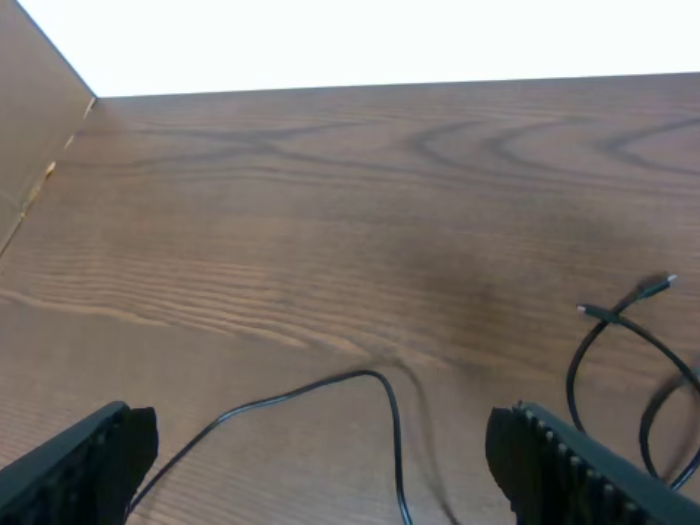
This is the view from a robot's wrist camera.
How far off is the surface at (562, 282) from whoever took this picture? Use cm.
43.2
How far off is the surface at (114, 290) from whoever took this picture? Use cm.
52.9
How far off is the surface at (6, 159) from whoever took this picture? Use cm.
59.2
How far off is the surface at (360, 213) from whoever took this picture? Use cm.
51.3
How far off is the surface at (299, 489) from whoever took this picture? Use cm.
39.0
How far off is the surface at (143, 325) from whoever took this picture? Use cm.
49.7
